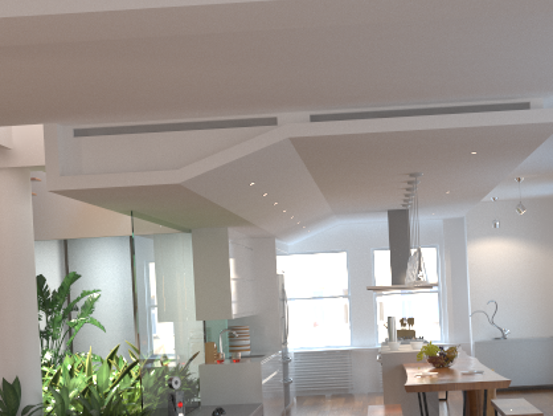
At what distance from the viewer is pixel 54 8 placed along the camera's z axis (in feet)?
15.4

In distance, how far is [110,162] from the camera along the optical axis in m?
7.96

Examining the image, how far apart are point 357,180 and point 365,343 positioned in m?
6.96

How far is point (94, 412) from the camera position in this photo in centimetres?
879

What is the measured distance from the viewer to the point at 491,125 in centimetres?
762

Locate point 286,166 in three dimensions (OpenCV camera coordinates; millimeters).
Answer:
(78, -313, 9025)

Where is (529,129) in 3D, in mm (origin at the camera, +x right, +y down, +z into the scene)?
(1700, -526, 7880)

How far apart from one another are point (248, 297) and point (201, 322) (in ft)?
3.90

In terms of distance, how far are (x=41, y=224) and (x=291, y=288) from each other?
17.4ft

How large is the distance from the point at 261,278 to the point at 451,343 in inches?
143

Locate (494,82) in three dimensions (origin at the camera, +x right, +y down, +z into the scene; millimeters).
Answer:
(1310, -748, 7095)

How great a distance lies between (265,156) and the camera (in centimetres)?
816

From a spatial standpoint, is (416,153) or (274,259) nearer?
(416,153)

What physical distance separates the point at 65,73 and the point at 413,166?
14.0ft

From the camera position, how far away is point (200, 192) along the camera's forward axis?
28.2ft

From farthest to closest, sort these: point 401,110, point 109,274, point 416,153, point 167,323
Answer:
point 109,274
point 167,323
point 416,153
point 401,110

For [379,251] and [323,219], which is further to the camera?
[379,251]

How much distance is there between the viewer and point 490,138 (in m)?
8.26

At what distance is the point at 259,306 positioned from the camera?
15.0 meters

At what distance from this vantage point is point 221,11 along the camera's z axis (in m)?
4.74

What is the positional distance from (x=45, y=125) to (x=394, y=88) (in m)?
2.36

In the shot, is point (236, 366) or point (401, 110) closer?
point (401, 110)

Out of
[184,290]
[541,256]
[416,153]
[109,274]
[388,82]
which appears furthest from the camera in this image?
[541,256]
